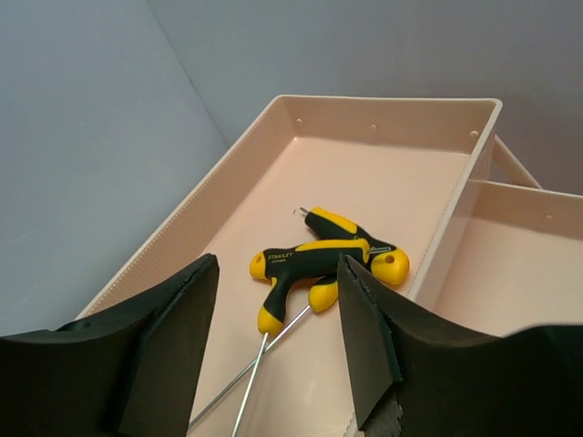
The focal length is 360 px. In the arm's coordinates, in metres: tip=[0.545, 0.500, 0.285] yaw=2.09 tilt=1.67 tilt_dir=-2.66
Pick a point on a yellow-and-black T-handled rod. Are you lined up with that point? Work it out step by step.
Yellow-and-black T-handled rod: at (311, 259)
Spot straight below the gripper: (314, 329)
Gap right in the image: about 0.005 m
Gap up in the image: about 0.031 m
Image right, in the arm's axes = (cos(yaw), sin(yaw)) = (cos(2.09), sin(2.09)) = (-0.496, 0.868)
Image up, in the arm's axes = (-sin(yaw), cos(yaw)) = (-0.868, -0.496)
Move = gap right * image right + gap up * image up = 0.005 * (-0.496, 0.868) + 0.031 * (-0.868, -0.496) = (-0.029, -0.011) m
Target = tip + move = (0.545, 0.500) + (-0.029, -0.011) = (0.516, 0.489) m
Distance to move = sqrt((-0.029)^2 + (-0.011)^2) = 0.031 m
Lined up (within 0.02 m)? 0.031 >= 0.02, so no
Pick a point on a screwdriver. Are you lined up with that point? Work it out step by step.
Screwdriver: at (387, 266)
Spot straight below the gripper: (314, 329)
Gap right in the image: about 0.044 m
Gap up in the image: about 0.022 m
Image right, in the arm's axes = (cos(yaw), sin(yaw)) = (cos(2.09), sin(2.09)) = (-0.496, 0.868)
Image up, in the arm's axes = (-sin(yaw), cos(yaw)) = (-0.868, -0.496)
Move = gap right * image right + gap up * image up = 0.044 * (-0.496, 0.868) + 0.022 * (-0.868, -0.496) = (-0.041, 0.027) m
Target = tip + move = (0.545, 0.500) + (-0.041, 0.027) = (0.504, 0.527) m
Distance to move = sqrt((-0.041)^2 + 0.027^2) = 0.049 m
Lined up (within 0.02 m)? 0.049 >= 0.02, so no
